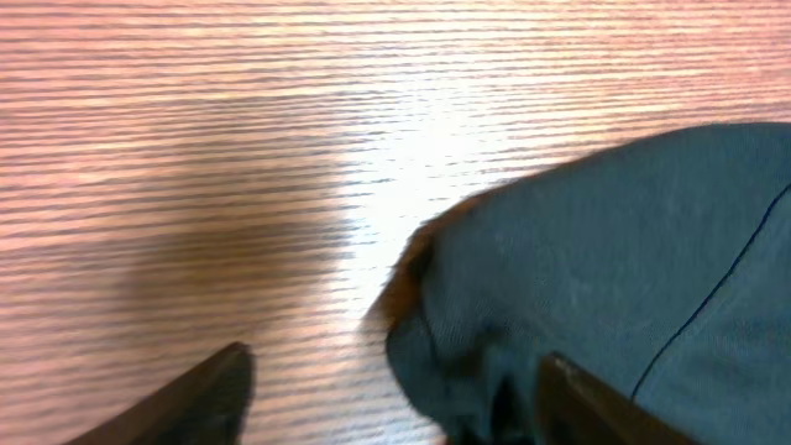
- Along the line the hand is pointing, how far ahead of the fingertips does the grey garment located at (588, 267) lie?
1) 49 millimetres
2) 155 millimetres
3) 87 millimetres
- 1
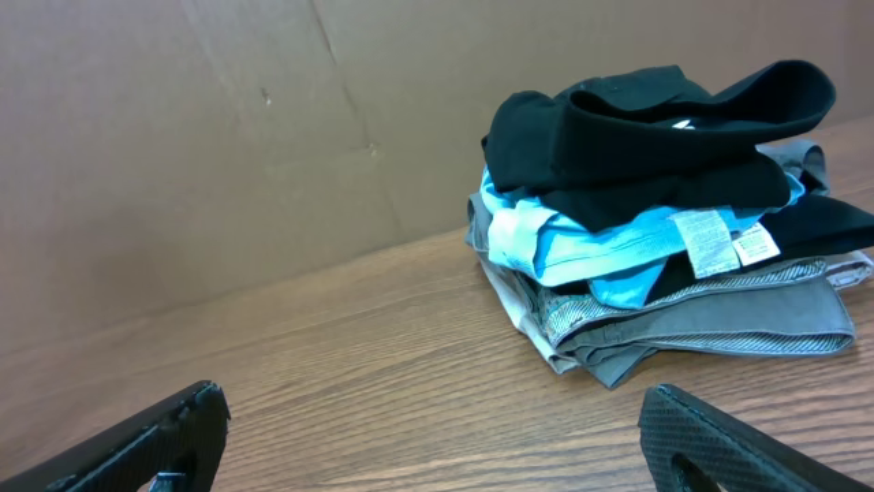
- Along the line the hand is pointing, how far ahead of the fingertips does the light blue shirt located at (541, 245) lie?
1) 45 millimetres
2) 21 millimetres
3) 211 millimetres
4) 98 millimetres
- 3
